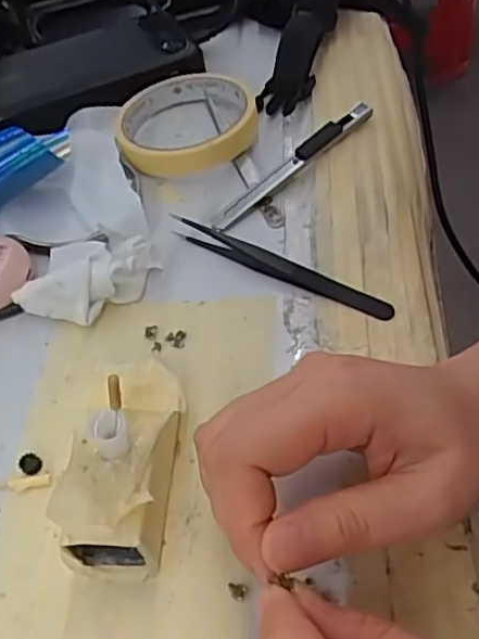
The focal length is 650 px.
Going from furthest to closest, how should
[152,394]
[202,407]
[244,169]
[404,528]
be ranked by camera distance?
[244,169] > [202,407] > [152,394] > [404,528]

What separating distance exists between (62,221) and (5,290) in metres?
0.067

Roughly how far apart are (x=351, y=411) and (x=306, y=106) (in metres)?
0.294

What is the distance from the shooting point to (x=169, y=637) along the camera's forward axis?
241mm

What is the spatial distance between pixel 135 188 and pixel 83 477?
0.666 ft

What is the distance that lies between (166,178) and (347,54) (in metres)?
0.168

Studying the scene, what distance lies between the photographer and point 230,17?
0.517m

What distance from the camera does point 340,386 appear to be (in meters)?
0.203

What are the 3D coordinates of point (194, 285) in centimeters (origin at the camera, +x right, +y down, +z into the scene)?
(-2.3, -1.8, 35.3)

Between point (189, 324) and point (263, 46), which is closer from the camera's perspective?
point (189, 324)

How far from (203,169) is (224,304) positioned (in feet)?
0.330

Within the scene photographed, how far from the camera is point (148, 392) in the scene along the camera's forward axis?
0.271 metres

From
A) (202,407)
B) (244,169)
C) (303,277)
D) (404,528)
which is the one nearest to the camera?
(404,528)

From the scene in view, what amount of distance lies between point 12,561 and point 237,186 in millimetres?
235

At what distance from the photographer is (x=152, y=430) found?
261mm

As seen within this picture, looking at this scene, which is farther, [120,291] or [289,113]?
[289,113]

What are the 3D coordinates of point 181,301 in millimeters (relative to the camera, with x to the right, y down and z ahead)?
(-30, -9, 347)

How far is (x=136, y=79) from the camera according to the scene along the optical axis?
1.454 ft

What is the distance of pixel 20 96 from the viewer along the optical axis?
437 mm

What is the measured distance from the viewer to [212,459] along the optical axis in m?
0.214

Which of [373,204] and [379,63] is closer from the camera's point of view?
[373,204]

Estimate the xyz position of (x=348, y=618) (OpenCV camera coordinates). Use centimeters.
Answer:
(3.2, 8.7, 18.5)

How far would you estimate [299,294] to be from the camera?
1.113 feet
